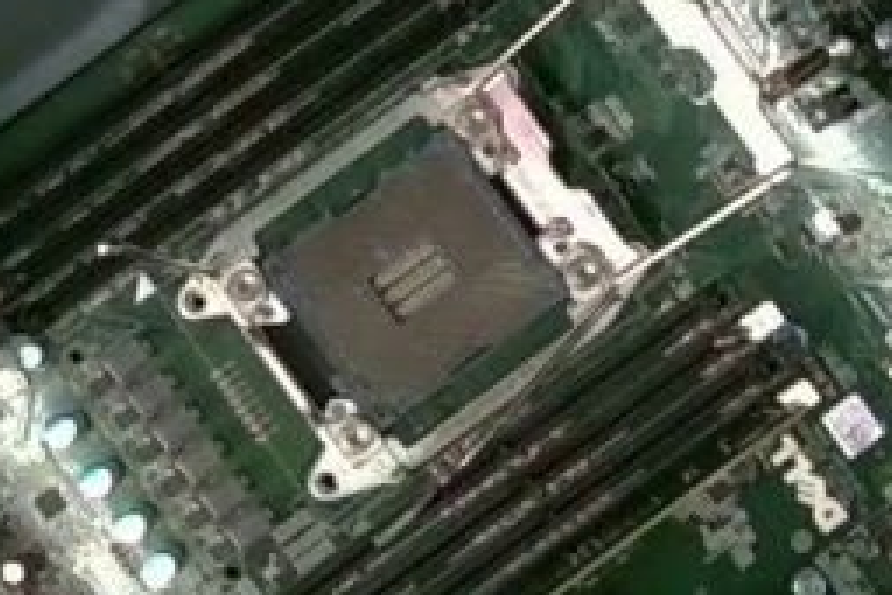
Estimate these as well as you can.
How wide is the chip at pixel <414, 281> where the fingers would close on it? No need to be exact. 6 centimetres
